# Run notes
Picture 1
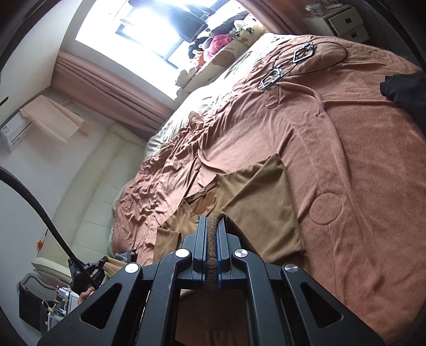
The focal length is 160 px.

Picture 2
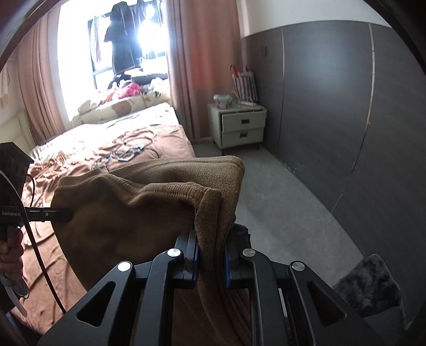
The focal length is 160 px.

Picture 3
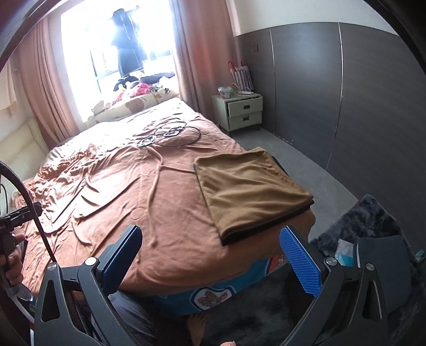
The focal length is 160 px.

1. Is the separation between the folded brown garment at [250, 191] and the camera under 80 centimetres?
yes
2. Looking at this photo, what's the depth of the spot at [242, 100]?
165.9 centimetres
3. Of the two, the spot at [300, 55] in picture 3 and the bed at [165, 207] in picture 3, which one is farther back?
the spot at [300, 55] in picture 3
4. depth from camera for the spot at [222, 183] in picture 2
11.8 centimetres
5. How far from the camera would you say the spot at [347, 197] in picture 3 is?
98.4 centimetres
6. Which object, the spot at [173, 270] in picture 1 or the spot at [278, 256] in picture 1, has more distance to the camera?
the spot at [278, 256] in picture 1
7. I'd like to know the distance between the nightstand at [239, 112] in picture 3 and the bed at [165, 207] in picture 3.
152.2 centimetres
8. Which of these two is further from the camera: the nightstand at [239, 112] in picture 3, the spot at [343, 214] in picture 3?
the nightstand at [239, 112] in picture 3
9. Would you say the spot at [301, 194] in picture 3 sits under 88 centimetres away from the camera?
yes
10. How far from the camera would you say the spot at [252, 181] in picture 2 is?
125.7 centimetres
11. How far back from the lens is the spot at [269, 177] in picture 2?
127.8 centimetres
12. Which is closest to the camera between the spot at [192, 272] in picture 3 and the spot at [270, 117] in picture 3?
the spot at [192, 272] in picture 3
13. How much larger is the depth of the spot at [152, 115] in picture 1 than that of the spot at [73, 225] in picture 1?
59.4 centimetres
